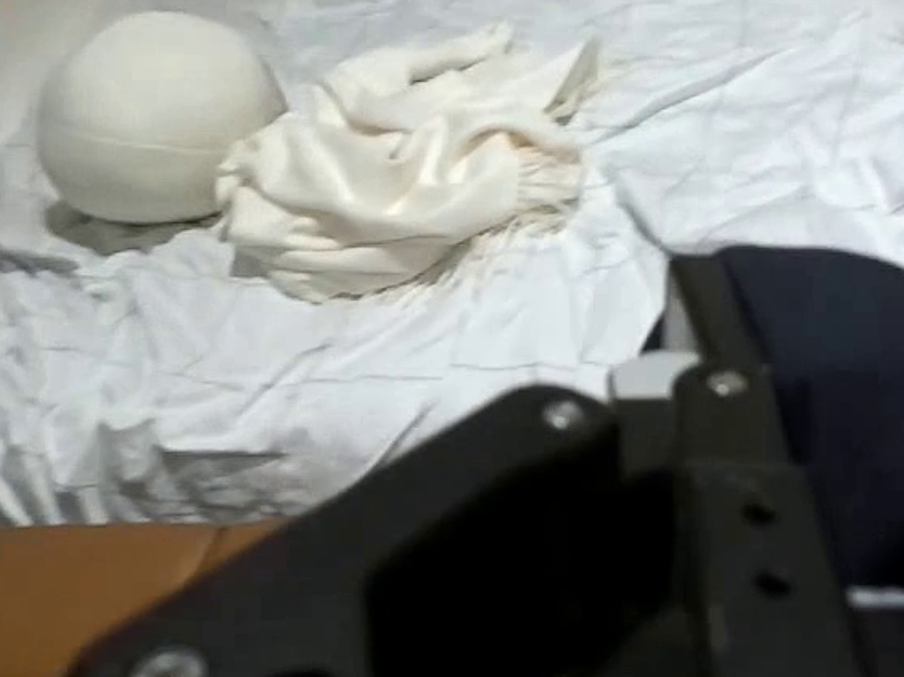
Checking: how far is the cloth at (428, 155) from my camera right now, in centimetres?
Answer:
139.4 centimetres
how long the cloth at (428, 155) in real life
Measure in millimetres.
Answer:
523 millimetres
